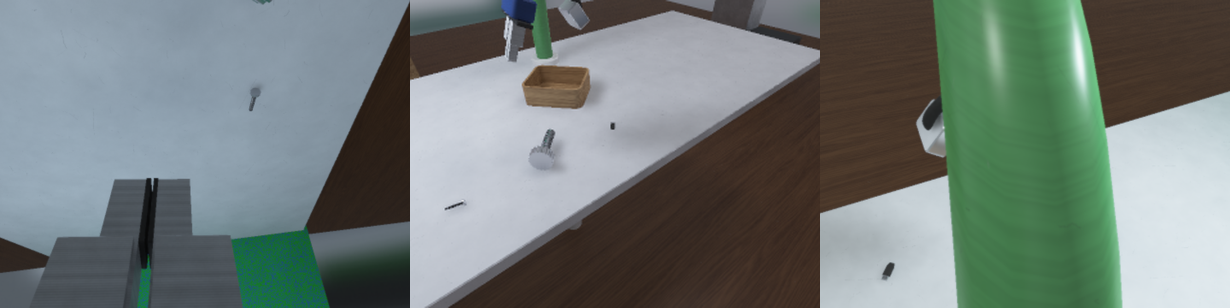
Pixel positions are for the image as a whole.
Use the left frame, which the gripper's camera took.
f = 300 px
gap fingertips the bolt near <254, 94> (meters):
0.256
